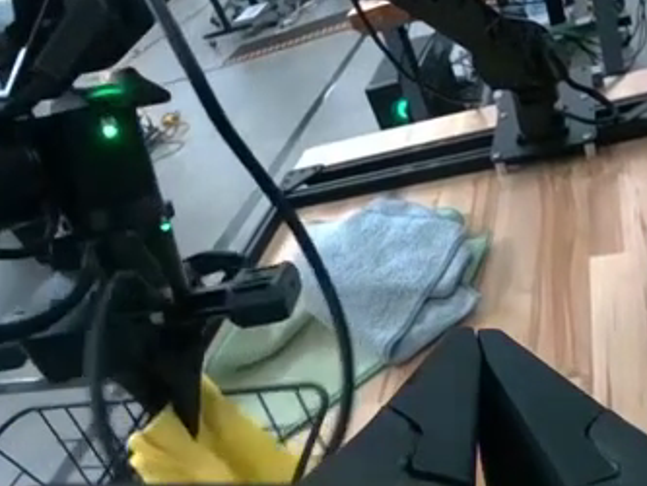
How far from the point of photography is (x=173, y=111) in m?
5.16

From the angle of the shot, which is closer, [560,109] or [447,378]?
[447,378]

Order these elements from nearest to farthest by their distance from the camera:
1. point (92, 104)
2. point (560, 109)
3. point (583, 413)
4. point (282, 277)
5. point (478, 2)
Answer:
point (583, 413), point (92, 104), point (282, 277), point (478, 2), point (560, 109)

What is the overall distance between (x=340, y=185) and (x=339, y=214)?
2.01 inches

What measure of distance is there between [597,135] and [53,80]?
0.59 metres

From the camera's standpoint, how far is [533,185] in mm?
701

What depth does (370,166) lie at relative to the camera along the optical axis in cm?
89.3

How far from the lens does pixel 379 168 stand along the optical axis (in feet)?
2.91

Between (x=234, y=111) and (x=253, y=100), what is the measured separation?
0.565ft

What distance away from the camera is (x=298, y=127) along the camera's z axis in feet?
12.68

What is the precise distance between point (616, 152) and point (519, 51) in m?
0.16

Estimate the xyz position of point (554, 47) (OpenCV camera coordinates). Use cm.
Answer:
(26.0, -22.1, 67.8)

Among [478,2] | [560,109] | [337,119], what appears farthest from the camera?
[337,119]

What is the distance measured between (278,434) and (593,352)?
0.907 feet

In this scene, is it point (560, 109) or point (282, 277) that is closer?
point (282, 277)

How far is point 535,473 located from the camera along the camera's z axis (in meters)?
0.07

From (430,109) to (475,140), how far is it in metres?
1.18

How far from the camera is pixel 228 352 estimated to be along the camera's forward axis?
643mm

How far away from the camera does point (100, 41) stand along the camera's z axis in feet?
1.06

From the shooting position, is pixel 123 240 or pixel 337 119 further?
pixel 337 119

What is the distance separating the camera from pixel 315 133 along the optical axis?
3688mm

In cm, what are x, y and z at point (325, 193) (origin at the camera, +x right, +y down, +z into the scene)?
(0.6, -6.8, 88.0)

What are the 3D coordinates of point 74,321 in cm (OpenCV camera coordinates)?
(-12.3, 4.0, 34.1)
